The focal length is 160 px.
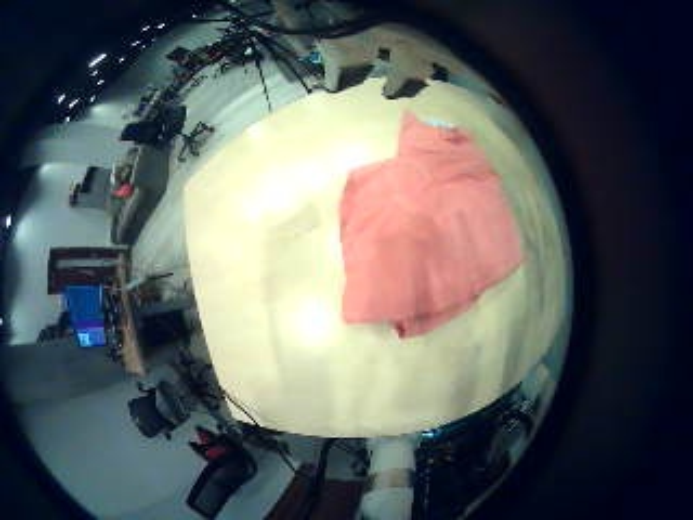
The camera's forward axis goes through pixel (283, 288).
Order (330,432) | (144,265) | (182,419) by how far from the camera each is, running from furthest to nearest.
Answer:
(144,265) > (182,419) > (330,432)

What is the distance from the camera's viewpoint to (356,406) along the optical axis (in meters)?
0.238

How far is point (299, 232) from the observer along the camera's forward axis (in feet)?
0.878

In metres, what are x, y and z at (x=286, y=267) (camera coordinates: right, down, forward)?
(0.006, -0.037, 0.283)

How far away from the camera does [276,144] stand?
0.275m

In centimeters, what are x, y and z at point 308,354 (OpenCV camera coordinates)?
(4.5, 11.8, 27.5)

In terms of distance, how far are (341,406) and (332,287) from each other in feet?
0.740

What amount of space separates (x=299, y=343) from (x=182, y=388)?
2298 mm

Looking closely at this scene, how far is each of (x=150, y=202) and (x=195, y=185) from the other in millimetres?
3110

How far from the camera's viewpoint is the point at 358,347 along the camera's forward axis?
23.5 centimetres

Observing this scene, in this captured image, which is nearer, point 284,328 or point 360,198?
point 360,198

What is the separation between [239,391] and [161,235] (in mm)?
2701

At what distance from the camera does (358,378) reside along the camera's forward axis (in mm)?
236

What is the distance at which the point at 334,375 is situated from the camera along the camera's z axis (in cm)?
25.5

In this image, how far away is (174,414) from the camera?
1.174m

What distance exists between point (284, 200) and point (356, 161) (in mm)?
144

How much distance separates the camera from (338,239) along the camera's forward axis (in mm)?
239

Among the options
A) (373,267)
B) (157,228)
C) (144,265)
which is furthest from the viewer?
(144,265)

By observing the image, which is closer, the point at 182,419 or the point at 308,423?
the point at 308,423

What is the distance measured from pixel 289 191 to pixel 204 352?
1.838 metres

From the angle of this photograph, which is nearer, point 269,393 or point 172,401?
point 269,393

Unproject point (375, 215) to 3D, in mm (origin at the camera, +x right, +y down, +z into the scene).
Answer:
(136, -108, 207)

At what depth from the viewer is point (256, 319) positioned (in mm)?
322
